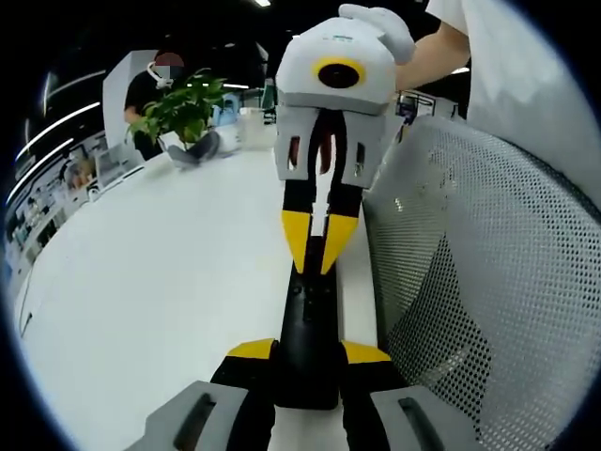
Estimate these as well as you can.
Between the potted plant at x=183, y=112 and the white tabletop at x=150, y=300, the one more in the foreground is the white tabletop.
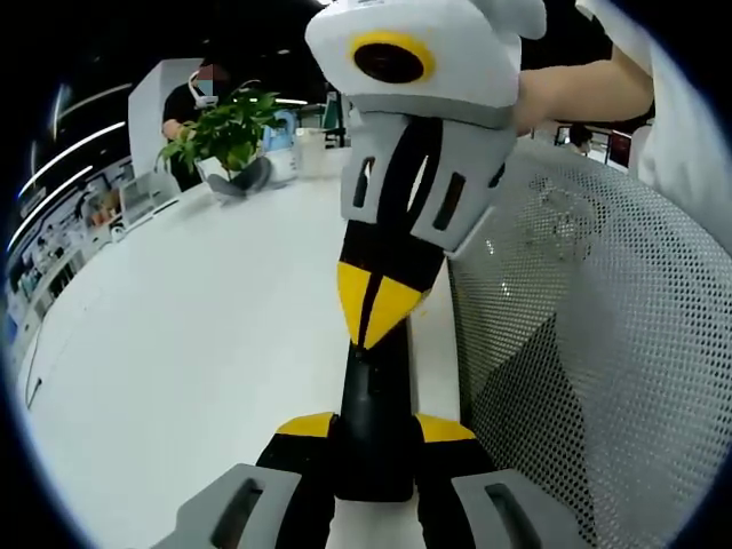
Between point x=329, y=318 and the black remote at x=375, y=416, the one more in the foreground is the black remote at x=375, y=416.
